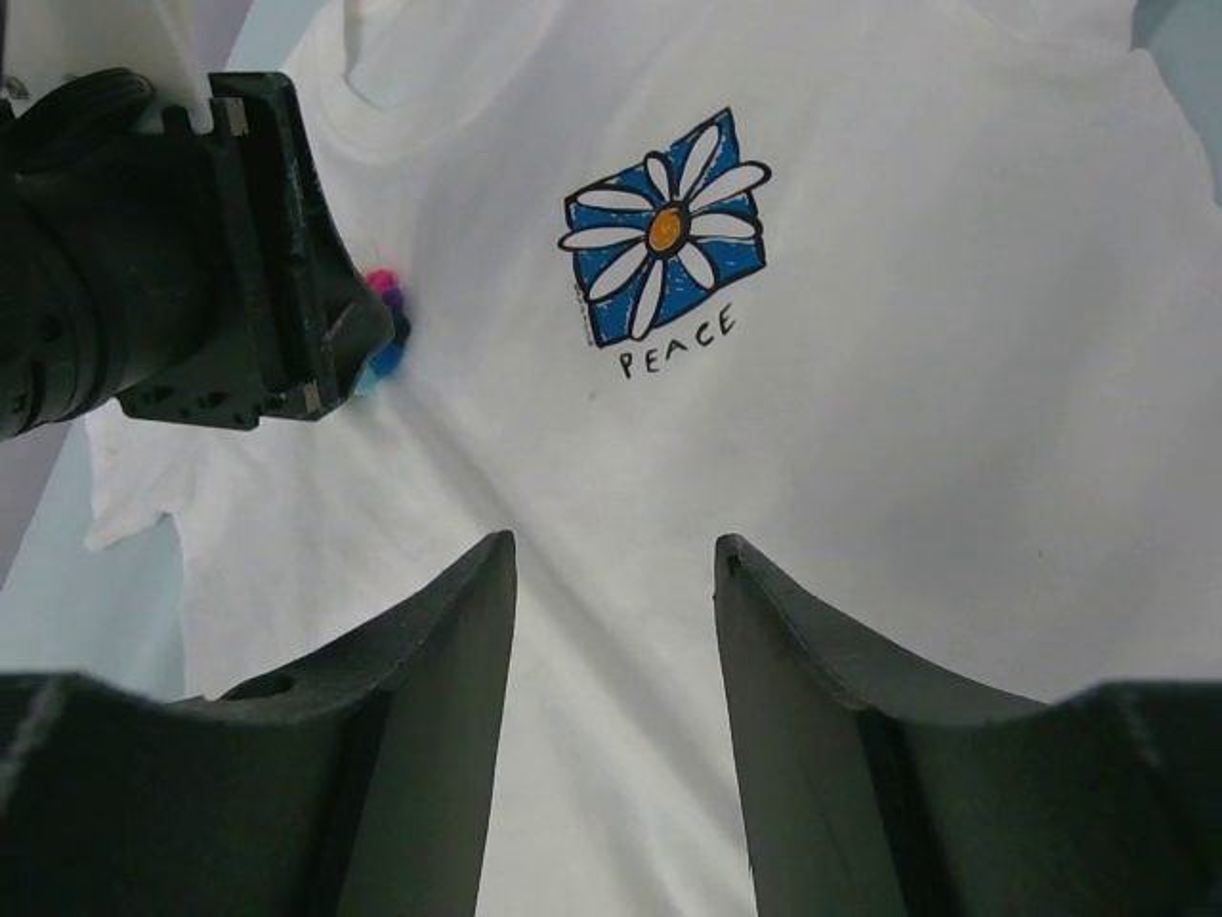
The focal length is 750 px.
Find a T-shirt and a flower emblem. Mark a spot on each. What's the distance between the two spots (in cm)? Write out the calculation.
T-shirt: pixel (842, 281), depth ~ 23.5 cm
Flower emblem: pixel (663, 234), depth ~ 27.8 cm
Offset across the image ~ 6.1 cm
Depth offset = 27.8 - 23.5 = 4.3 cm
Distance = sqrt(offset across the image**2 + depth offset**2) = sqrt(6.1**2 + 4.3**2) = 7.5 cm
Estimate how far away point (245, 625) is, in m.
0.37
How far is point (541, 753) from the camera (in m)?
0.27
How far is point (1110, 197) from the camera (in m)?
0.19
